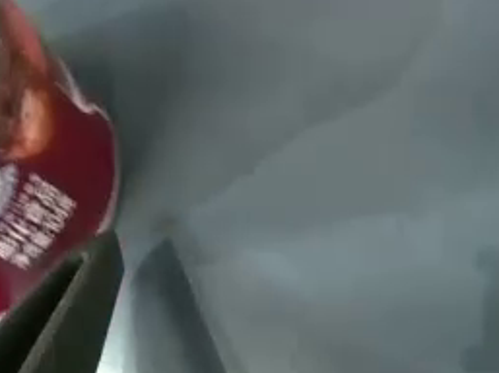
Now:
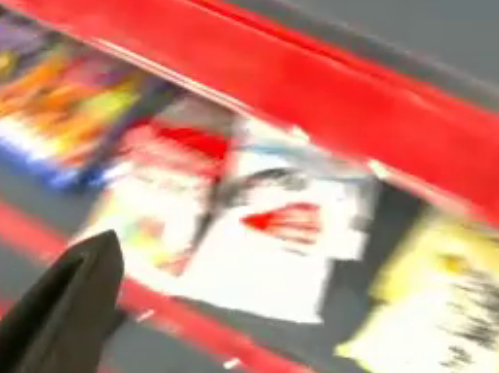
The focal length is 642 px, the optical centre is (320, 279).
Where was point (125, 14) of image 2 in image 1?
out of view
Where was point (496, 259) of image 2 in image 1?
out of view
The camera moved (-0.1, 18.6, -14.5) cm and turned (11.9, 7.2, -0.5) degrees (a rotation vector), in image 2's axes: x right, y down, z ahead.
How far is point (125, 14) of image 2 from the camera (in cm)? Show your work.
Same point in image 1: out of view, so can't triangulate
Estimated depth ≈ 27.3 cm
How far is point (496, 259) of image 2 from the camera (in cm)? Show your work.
Same point in image 1: out of view, so can't triangulate
Estimated depth ≈ 64.6 cm
